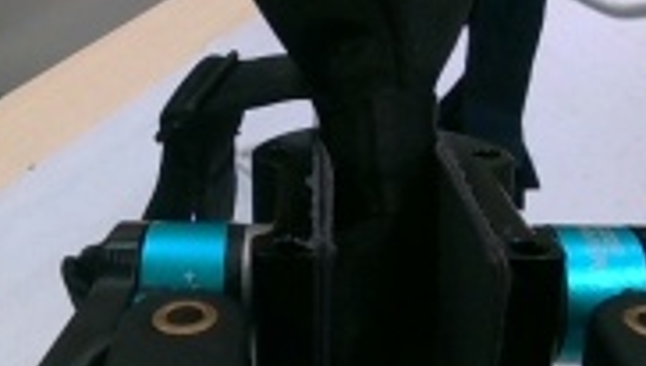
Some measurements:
Please determine how far apart point (47,325) and point (349,108) are. [centimeters]

Approximately 30.4 centimetres.

Check: point (321,161) nearer than 4 centimetres to camera? Reply YES or NO.

NO.

depth from camera for point (47,325)
[centimeters]

Approximately 34.7 centimetres.

